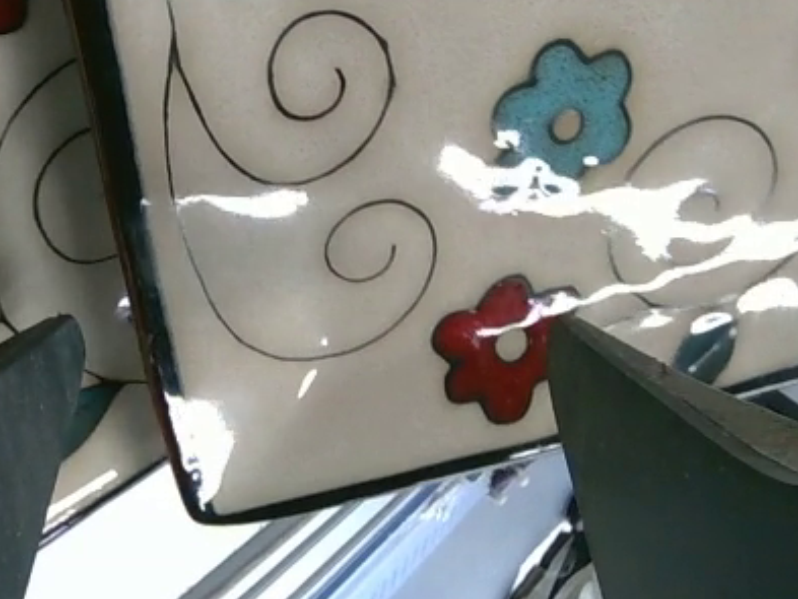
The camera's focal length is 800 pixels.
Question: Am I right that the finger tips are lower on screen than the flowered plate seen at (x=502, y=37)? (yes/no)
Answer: yes

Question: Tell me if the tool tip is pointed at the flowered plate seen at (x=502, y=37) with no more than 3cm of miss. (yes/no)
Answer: no

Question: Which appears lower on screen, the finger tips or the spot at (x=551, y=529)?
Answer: the spot at (x=551, y=529)

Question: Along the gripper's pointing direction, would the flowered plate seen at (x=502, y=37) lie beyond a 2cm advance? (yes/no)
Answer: yes

